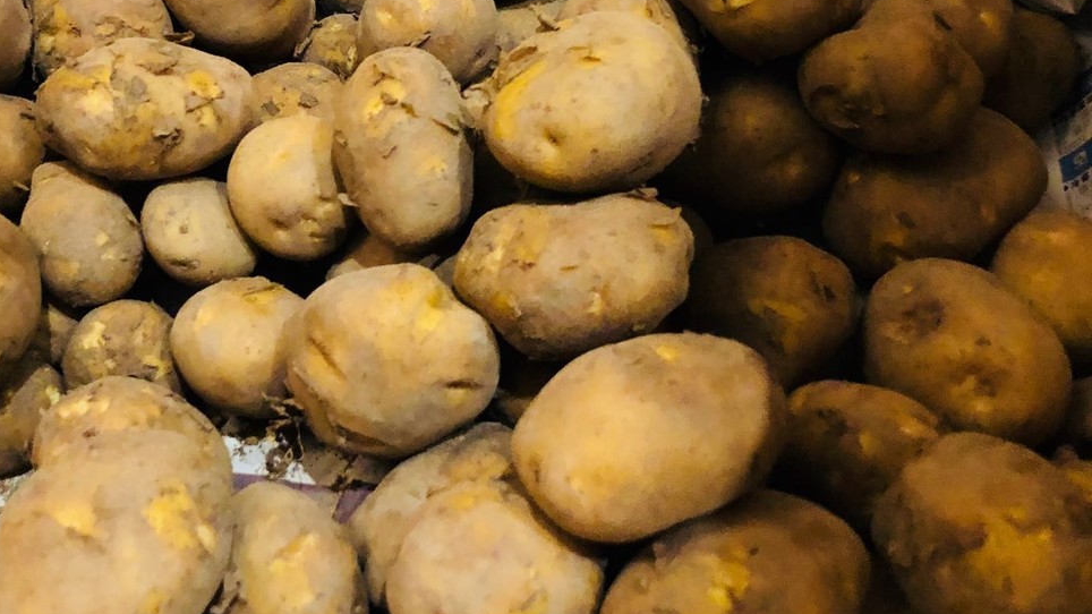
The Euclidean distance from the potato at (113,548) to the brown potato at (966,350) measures 31 centimetres.
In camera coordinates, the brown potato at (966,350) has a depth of 49 centimetres.
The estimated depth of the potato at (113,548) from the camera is 42 centimetres.
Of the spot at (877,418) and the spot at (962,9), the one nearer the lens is the spot at (877,418).
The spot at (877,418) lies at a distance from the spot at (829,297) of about 7 centimetres.
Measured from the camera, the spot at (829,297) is 53 centimetres away.
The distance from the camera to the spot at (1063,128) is 59 centimetres.
